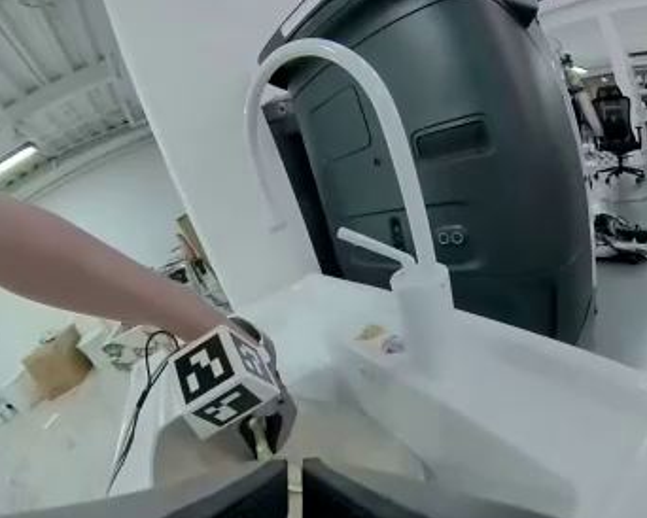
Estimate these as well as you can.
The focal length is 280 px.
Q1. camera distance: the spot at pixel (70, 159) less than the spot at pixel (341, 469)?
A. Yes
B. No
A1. B

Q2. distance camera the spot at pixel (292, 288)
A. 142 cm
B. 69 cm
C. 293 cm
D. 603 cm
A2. B

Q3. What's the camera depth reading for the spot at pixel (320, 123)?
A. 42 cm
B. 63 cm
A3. B

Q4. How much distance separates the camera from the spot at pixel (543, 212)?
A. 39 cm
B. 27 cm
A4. A

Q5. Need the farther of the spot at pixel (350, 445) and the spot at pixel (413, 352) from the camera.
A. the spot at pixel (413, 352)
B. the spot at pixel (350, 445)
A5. B

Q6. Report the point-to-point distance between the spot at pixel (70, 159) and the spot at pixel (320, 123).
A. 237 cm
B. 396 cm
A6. B

